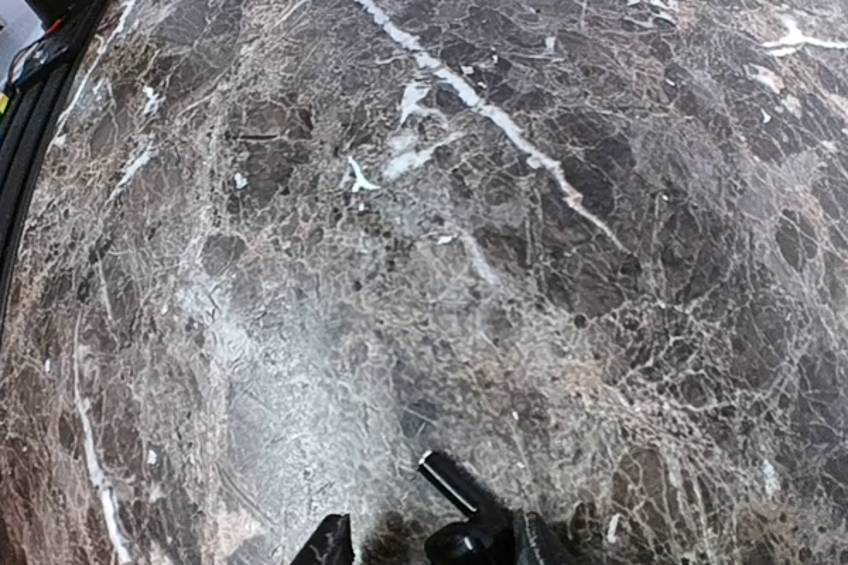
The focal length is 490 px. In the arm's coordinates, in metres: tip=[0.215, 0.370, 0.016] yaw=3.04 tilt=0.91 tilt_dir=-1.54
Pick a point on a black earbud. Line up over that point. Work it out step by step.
Black earbud: at (472, 551)
Going straight down, the gripper lands at: (431, 536)
Gap right in the picture ≈ 0.008 m
Gap up in the picture ≈ -0.003 m
Picture right, in the arm's axes = (cos(yaw), sin(yaw)) = (cos(3.04), sin(3.04)) = (-0.995, 0.101)
Picture up, in the arm's axes = (-sin(yaw), cos(yaw)) = (-0.101, -0.995)
Move = gap right * picture right + gap up * picture up = 0.008 * (-0.995, 0.101) + (-0.003) * (-0.101, -0.995) = (-0.008, 0.004) m
Goal = tip + move = (0.215, 0.370) + (-0.008, 0.004) = (0.207, 0.374) m
Length of the move = sqrt((-0.008)^2 + 0.004^2) = 0.009 m
Lined up to begin with (within 0.02 m)? 0.009 < 0.02, so yes
